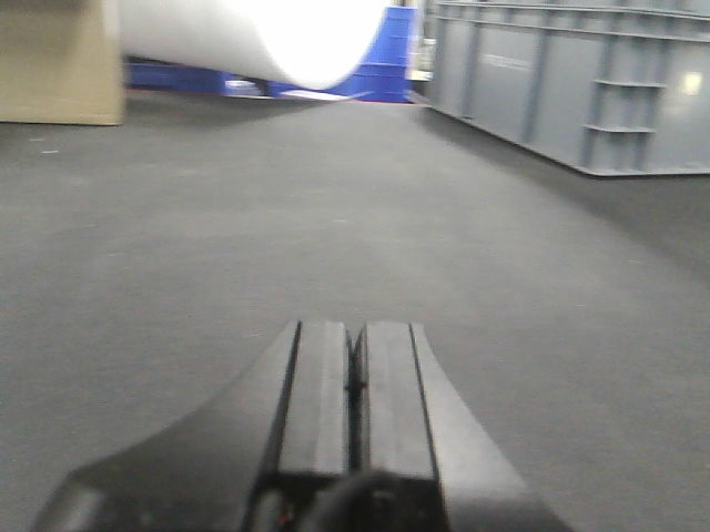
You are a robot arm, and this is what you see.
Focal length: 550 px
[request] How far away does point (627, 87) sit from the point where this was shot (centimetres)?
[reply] Relative to the camera, point (627, 87) sits at a depth of 75.9 centimetres.
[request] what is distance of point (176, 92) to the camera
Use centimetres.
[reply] In this image, the depth of point (176, 92) is roughly 123.2 centimetres.
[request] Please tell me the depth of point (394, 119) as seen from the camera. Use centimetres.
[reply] In this image, the depth of point (394, 119) is roughly 113.3 centimetres.
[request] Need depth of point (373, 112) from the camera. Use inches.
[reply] The range from the camera to point (373, 112) is 46.6 inches.
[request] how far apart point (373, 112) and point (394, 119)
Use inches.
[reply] The distance separating point (373, 112) and point (394, 119) is roughly 2.8 inches.
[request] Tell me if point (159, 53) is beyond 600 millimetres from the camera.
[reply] Yes
